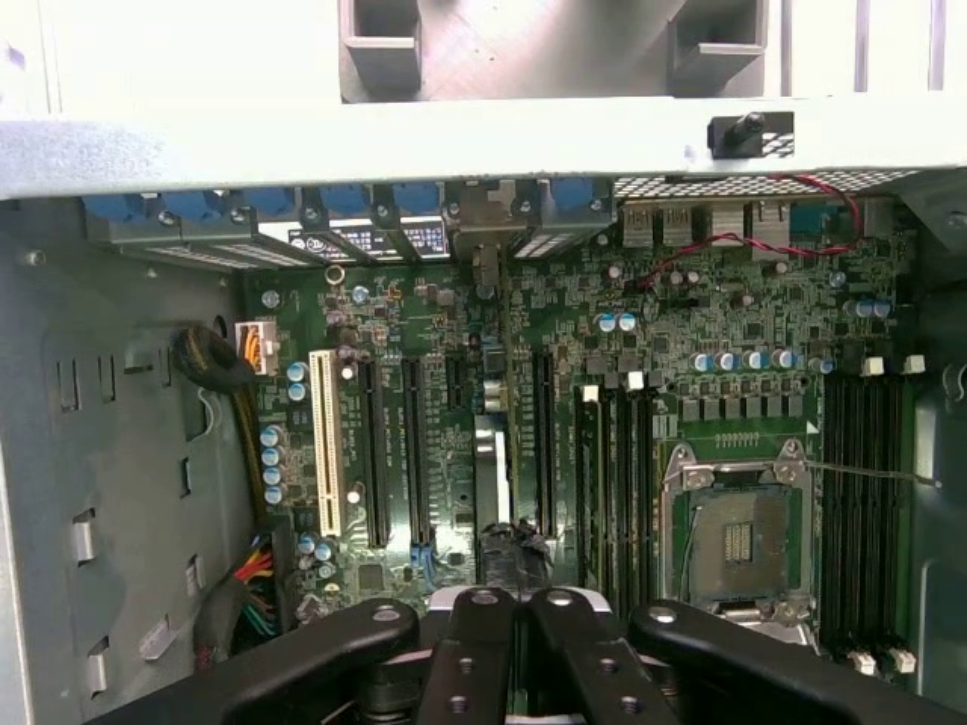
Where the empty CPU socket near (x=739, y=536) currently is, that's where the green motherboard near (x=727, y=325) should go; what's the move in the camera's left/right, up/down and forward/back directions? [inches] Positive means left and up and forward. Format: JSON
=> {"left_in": -0.4, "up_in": -4.1, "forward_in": 0.4}
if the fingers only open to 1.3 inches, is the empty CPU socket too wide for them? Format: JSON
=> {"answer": true}
